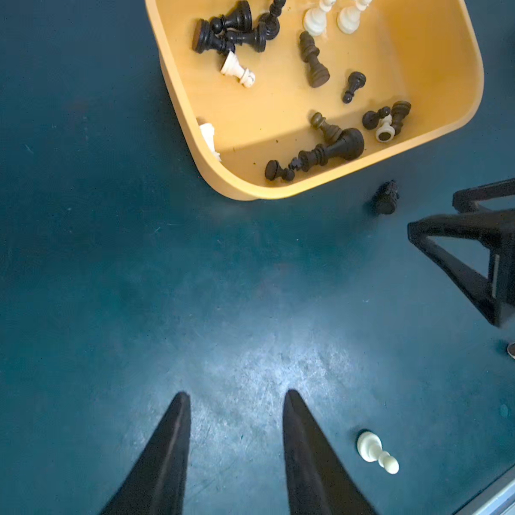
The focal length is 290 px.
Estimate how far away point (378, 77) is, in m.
0.273
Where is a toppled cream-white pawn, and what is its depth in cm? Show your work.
Pixel: (232, 68)
Endpoints: (225, 61), (255, 78)
Apparent size = sqrt((255 - 225)^2 + (78 - 61)^2) = 34 px
Real size ≈ 2.6 cm
Distance = focal length * real size / apparent size = 290 * 2.6 / 34 = 22.2 cm
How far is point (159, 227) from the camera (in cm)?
21.6
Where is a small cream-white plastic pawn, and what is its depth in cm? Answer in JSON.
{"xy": [315, 22], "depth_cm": 25.1}
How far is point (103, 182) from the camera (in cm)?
20.8
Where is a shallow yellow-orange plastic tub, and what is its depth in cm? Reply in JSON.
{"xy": [412, 49], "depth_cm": 25.9}
